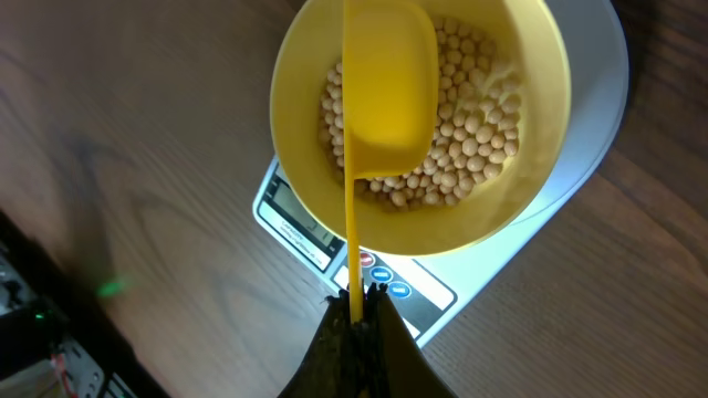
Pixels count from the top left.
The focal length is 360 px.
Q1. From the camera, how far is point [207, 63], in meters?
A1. Roughly 0.277 m from the viewpoint.

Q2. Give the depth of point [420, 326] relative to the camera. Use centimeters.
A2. Looks like 22.3 cm.

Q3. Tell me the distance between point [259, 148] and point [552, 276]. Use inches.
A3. Around 8.3 in.

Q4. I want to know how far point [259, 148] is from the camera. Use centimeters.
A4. It's roughly 27.0 cm from the lens.

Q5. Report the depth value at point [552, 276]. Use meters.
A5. 0.203 m or so.

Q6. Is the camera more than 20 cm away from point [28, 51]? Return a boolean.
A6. True

